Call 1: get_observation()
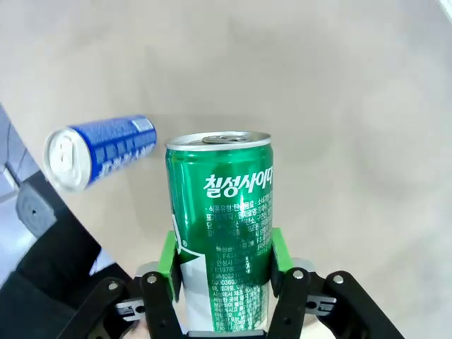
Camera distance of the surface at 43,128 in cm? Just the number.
30.4
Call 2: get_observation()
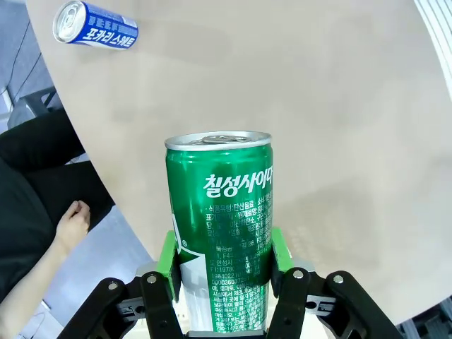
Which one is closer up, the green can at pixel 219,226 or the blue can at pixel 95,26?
green can
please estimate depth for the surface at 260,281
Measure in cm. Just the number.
12.0
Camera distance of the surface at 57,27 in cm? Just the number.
21.4
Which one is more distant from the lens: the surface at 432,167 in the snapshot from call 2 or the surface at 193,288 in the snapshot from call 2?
surface at 432,167 in the snapshot from call 2
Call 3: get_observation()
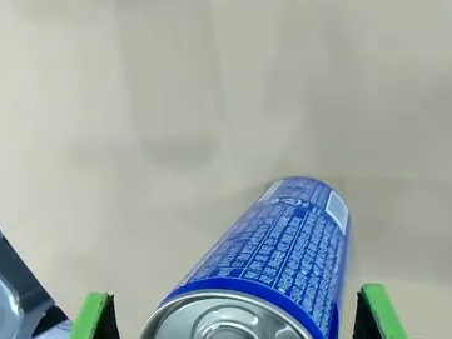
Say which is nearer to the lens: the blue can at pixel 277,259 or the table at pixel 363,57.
blue can
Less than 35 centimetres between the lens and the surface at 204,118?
Yes.
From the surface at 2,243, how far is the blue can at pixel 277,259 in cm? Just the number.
105.7
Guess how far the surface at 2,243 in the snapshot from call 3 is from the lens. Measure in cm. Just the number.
100.8
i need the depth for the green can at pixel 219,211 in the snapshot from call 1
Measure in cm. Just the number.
10.5
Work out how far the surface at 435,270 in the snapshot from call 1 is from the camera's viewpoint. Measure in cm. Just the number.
29.1
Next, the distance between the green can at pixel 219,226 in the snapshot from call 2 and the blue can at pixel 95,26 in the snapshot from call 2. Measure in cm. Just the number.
26.8
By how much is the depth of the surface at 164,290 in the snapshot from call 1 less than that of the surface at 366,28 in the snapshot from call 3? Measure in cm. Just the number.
10.9
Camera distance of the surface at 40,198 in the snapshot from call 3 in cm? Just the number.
27.4
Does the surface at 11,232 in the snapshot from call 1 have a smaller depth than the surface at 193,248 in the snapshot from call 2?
No.
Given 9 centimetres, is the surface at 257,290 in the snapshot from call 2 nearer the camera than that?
No.
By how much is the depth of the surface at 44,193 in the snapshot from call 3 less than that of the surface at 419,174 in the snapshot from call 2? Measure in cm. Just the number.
5.6
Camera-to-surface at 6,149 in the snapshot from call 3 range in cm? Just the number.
27.5
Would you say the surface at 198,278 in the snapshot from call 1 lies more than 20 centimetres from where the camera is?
No.
